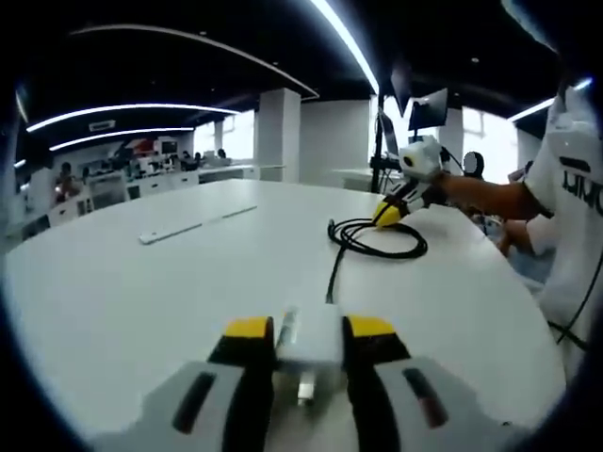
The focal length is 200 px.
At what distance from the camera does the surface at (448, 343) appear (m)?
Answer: 0.109 metres.
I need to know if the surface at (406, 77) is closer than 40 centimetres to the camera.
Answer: No.
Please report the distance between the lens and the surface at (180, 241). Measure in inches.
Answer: 11.2 inches.
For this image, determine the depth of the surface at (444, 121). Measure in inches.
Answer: 42.3 inches.
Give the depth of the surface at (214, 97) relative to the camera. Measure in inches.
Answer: 156.0 inches.
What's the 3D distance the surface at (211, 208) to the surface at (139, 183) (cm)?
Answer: 198.9 centimetres.
